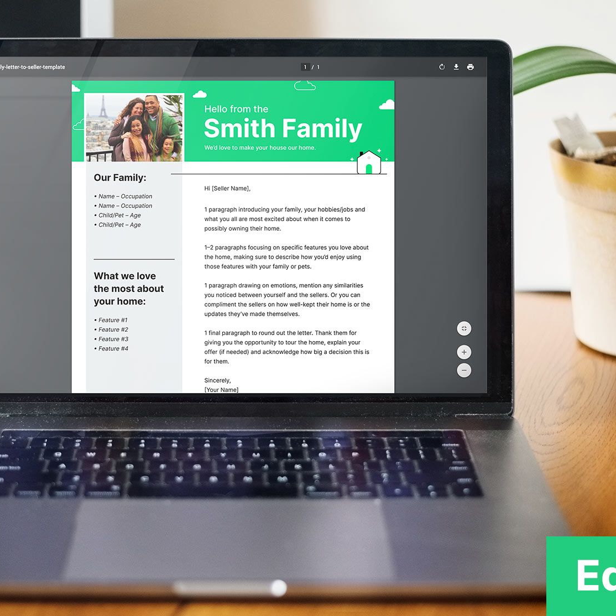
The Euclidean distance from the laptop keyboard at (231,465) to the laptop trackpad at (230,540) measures 74 mm.
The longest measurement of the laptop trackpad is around 160 mm.
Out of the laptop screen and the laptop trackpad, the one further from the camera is the laptop screen.
